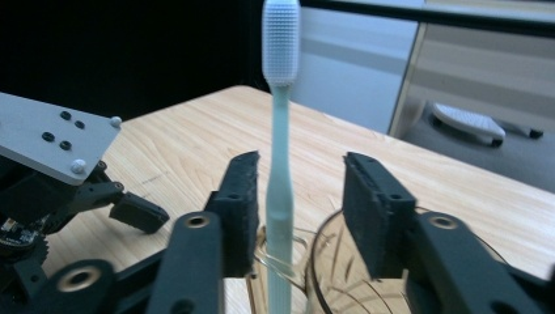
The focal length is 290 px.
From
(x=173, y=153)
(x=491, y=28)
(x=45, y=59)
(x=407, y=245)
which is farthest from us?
(x=45, y=59)

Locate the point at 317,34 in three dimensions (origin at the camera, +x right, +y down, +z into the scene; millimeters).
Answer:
(212, -641, 1488)

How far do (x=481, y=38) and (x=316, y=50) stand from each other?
0.731 metres

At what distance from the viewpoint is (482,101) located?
1189 mm

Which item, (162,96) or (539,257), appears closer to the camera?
(539,257)

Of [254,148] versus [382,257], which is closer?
[382,257]

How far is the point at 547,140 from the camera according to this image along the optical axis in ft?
5.569

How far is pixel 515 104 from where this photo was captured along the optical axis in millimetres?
1126

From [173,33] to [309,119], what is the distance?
1134 mm

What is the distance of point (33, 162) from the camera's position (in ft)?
0.366

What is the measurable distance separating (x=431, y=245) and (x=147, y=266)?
0.062 meters

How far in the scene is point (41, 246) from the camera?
0.486ft

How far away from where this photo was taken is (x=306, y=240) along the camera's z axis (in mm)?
245

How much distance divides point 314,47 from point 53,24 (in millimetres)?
1124

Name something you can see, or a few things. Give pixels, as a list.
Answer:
- clear amber plastic cup (340,275)

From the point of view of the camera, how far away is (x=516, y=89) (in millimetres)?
1106

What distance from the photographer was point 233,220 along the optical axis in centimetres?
7.4

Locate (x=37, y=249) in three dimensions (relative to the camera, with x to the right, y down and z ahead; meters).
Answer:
(-0.123, 0.048, 0.145)
